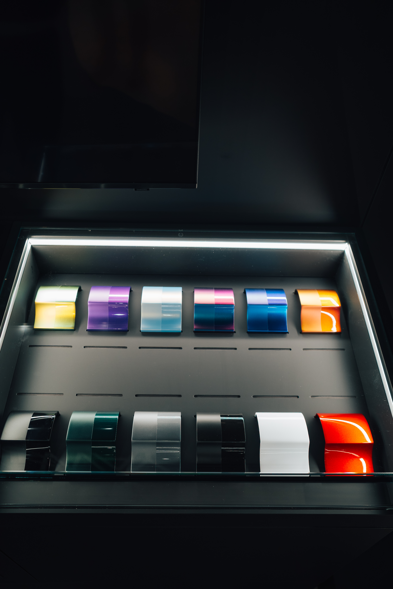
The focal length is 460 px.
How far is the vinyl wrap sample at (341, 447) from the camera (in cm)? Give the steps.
Edges: (344, 413), (344, 473)
Physical size: about 11.7 cm
Apparent size = 473 - 413 = 60 px
Depth = focal length * physical size / apparent size = 460 * 11.7 / 60 = 89.7 cm
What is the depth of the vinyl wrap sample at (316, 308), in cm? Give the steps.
Edges: (300, 311), (340, 311)
Physical size: about 9.5 cm
Apparent size = 340 - 300 = 40 px
Depth = focal length * physical size / apparent size = 460 * 9.5 / 40 = 109.2 cm
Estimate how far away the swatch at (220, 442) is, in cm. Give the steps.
Edges: (217, 412), (217, 471)
Physical size: about 11.5 cm
Apparent size = 471 - 412 = 59 px
Depth = focal length * physical size / apparent size = 460 * 11.5 / 59 = 89.7 cm
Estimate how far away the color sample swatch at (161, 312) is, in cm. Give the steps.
Edges: (161, 286), (161, 332)
Physical size: about 10.9 cm
Apparent size = 332 - 286 = 46 px
Depth = focal length * physical size / apparent size = 460 * 10.9 / 46 = 109.0 cm
